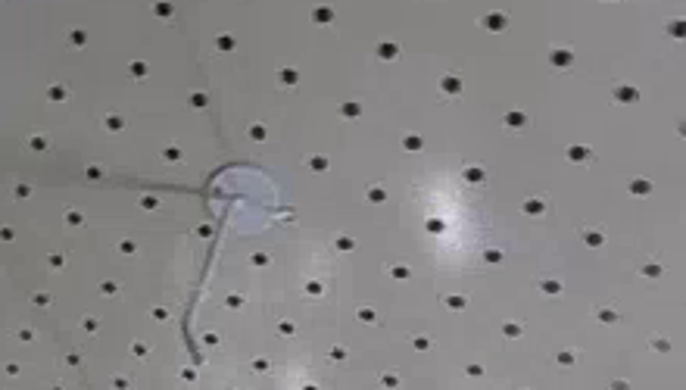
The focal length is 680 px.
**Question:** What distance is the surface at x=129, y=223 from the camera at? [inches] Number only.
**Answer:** 12.4

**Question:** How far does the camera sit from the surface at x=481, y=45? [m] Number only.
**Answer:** 0.263

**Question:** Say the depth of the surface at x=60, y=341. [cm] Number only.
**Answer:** 35.5

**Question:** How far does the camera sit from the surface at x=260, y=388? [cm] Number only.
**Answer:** 35.9

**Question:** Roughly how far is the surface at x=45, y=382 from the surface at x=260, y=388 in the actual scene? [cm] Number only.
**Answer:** 12.4

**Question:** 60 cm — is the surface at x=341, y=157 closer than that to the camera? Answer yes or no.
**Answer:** yes

